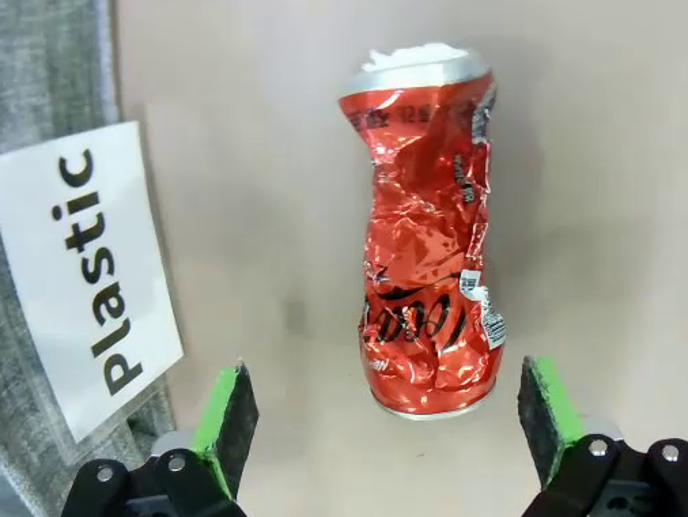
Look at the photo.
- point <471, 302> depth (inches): 6.5
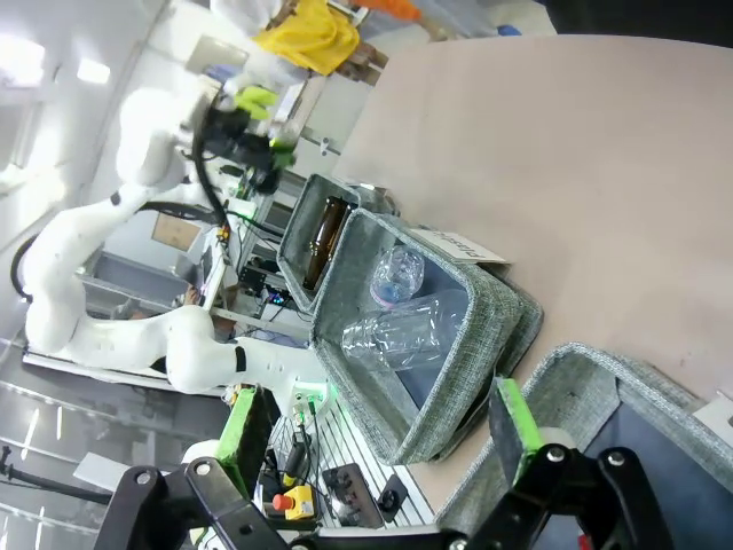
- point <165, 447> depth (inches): 128.4
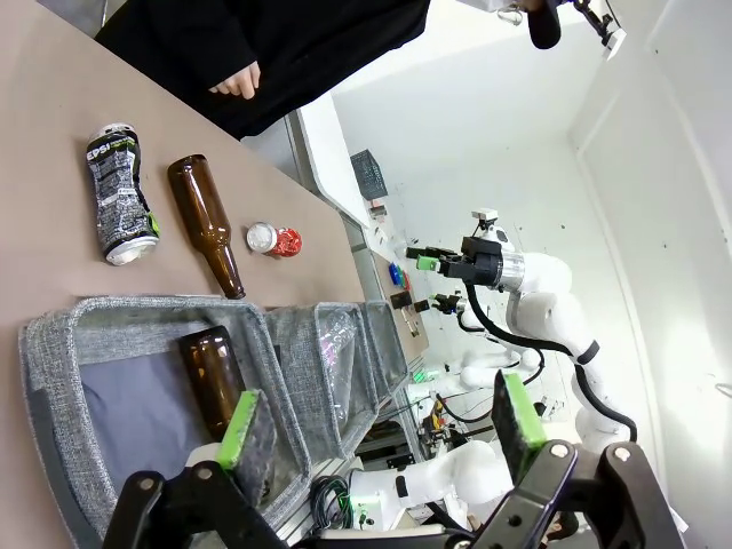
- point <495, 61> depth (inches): 84.1
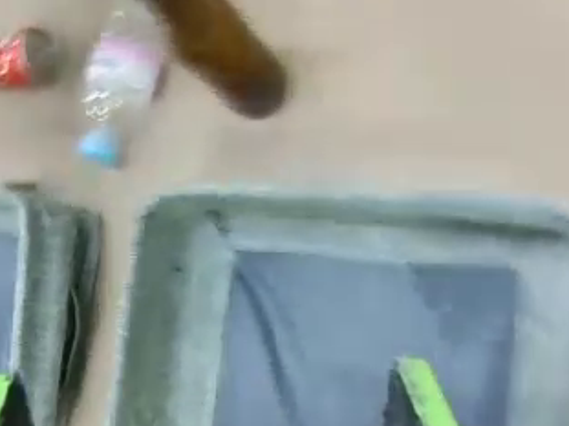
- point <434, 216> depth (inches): 15.2
